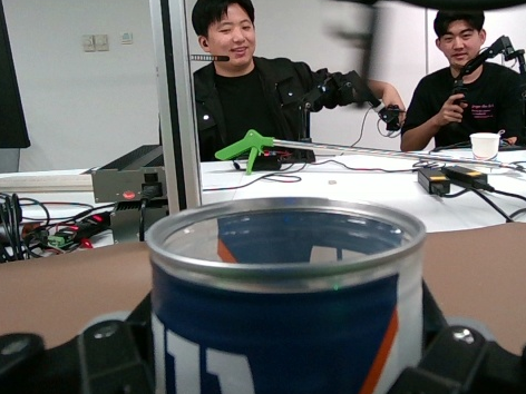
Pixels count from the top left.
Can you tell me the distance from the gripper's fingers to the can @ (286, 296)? 0.082 metres
